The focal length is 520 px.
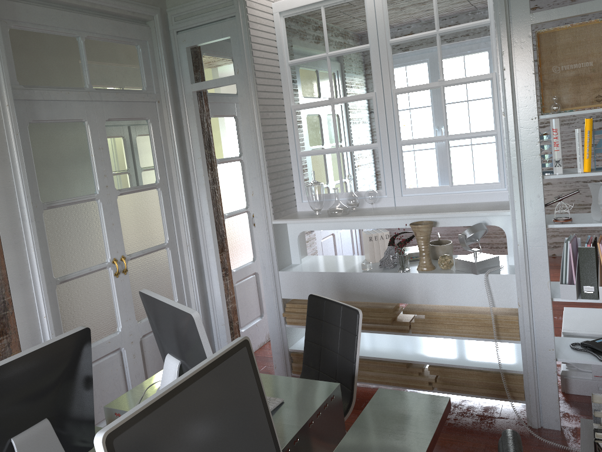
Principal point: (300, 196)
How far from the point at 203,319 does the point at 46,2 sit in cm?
225

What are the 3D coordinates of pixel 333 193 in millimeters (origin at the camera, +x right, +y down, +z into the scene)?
(226, -20, 3600)

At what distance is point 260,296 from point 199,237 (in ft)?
3.33

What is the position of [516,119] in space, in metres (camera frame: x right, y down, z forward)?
(1.10, -0.39, 2.67)

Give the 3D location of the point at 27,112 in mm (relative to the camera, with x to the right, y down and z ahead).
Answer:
(-1422, -440, 2705)

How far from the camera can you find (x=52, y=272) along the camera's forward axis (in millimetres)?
2790

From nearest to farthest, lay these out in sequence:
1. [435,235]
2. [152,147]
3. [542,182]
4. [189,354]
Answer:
[189,354]
[542,182]
[152,147]
[435,235]

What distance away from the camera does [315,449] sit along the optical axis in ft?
6.09

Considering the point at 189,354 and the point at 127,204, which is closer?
the point at 189,354

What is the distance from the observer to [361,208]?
3.51 meters

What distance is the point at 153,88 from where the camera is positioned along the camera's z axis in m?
3.52

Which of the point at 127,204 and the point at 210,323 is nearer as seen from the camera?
the point at 127,204

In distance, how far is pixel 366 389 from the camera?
11.5 ft

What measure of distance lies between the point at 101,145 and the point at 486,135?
7.51ft

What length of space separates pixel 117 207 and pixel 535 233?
2398mm

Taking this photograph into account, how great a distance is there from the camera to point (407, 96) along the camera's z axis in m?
3.28

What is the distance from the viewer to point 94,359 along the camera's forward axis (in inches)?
117

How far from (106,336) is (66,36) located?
1.76 metres

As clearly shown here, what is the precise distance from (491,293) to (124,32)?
2.72 m

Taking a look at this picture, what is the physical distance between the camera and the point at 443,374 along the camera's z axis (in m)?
3.07

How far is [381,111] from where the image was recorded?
334 centimetres

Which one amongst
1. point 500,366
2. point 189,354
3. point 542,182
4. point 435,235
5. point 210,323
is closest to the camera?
point 189,354

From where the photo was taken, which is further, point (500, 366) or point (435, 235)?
point (435, 235)
